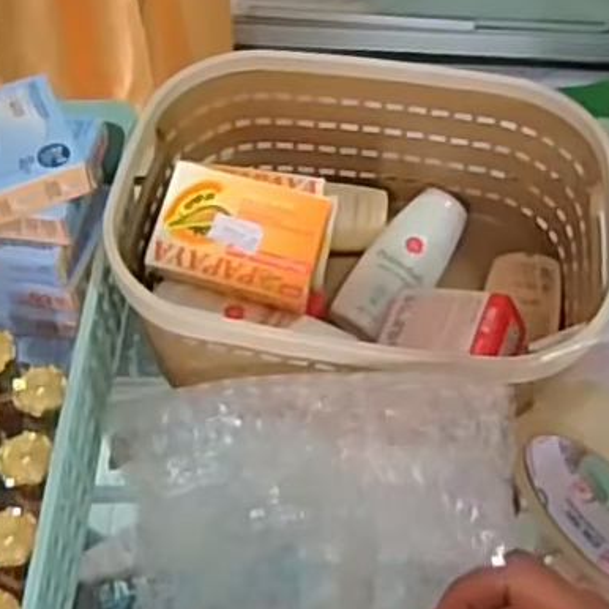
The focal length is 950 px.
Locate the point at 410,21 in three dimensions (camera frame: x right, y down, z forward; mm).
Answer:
(224, -594, 1942)

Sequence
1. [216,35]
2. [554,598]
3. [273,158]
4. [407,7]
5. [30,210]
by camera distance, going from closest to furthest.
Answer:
[554,598] → [30,210] → [273,158] → [216,35] → [407,7]

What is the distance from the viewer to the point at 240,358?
0.404m

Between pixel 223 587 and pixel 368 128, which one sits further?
pixel 368 128

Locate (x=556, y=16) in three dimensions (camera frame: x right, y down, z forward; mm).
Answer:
(514, -587, 1883)

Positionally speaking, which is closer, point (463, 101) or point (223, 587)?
point (223, 587)

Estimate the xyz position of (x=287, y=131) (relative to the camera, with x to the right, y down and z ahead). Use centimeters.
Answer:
(-0.9, -9.2, 49.7)

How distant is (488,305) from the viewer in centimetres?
43.6

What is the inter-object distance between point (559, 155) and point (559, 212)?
1.38 inches

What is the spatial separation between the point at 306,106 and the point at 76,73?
847 mm

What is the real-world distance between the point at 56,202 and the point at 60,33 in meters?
0.860

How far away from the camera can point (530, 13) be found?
1.908 metres

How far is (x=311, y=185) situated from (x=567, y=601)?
0.215 metres

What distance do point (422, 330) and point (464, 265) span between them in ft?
0.233

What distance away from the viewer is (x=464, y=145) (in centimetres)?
48.5

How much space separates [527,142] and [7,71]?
33.46 inches

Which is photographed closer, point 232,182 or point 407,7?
point 232,182

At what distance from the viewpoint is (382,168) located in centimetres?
51.0

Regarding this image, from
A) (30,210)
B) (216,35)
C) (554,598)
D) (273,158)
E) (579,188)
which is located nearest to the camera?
(554,598)

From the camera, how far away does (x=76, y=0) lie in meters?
1.181

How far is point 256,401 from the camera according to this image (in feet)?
1.250

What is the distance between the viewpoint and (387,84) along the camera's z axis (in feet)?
1.531

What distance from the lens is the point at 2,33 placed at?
1105 mm
